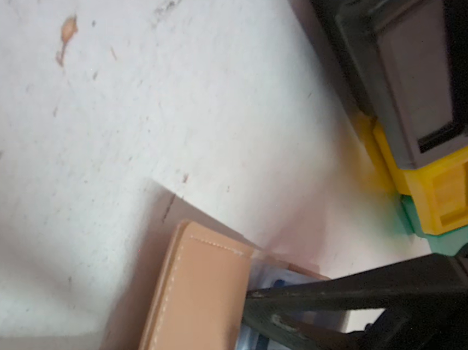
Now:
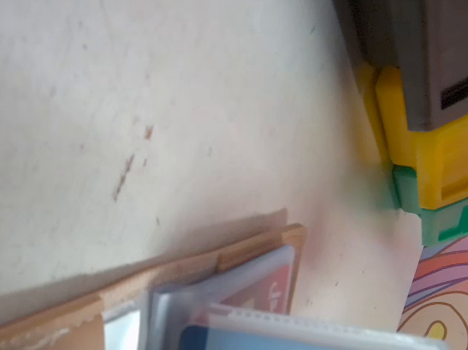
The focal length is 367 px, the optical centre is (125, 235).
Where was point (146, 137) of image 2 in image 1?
[184, 181]
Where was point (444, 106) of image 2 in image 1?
[423, 150]
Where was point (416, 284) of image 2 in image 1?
hidden
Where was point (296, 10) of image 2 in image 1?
[294, 84]
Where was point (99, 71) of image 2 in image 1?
[157, 143]
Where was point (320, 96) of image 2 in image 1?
[319, 142]
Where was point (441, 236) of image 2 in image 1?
hidden
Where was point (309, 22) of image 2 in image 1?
[306, 90]
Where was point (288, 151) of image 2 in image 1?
[291, 186]
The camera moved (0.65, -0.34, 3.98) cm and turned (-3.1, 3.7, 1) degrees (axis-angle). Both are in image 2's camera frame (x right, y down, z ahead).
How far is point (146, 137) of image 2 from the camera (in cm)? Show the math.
Match in image 1: (184, 181)
Lens distortion: small, but non-square pixels can throw off triangulation
Estimated depth: about 7.8 cm
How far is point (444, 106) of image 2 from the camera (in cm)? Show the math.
Match in image 1: (423, 150)
Lens distortion: small, but non-square pixels can throw off triangulation
Estimated depth: about 14.6 cm
